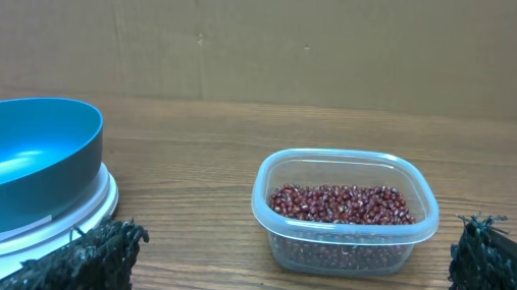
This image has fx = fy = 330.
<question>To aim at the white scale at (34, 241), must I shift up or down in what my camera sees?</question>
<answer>down</answer>
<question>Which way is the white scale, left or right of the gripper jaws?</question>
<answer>left</answer>
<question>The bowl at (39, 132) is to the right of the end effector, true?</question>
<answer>no</answer>
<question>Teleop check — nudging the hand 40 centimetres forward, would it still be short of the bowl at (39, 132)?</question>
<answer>no</answer>
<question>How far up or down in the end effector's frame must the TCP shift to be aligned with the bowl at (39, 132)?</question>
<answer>9.1 centimetres down</answer>
